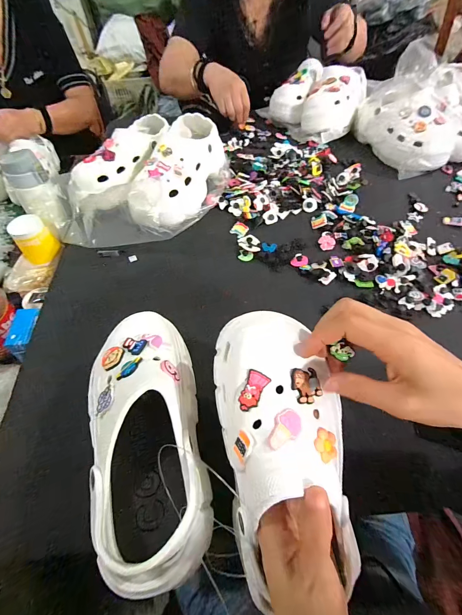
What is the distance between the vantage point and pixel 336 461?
0.742 ft

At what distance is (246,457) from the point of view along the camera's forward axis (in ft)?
0.676

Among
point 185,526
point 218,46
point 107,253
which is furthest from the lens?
point 218,46

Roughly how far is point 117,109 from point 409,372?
246.6 cm

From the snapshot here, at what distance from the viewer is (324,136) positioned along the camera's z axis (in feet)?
2.219

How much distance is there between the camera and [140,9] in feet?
6.185

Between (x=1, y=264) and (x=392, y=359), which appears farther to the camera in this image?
(x=1, y=264)

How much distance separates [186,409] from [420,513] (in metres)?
0.558

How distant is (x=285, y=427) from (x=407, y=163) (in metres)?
0.655

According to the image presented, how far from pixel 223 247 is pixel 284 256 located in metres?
0.109

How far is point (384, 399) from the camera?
208 millimetres

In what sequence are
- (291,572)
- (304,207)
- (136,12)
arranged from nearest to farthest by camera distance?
(291,572) → (304,207) → (136,12)

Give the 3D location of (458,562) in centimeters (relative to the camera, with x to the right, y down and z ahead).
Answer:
(40.5, 45.3, 50.6)

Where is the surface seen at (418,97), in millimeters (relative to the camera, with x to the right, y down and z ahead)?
(399, -446, 604)

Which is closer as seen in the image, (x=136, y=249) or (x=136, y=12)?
(x=136, y=249)

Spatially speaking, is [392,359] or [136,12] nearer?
[392,359]

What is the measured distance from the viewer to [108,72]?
1993 millimetres

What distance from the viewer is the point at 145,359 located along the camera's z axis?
27.9cm

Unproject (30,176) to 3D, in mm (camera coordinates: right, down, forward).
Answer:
(-337, -221, 480)

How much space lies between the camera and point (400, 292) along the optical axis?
0.437 m

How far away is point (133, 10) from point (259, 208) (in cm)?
231.0

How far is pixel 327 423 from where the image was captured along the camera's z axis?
0.755 feet

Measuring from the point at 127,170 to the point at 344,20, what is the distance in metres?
0.612
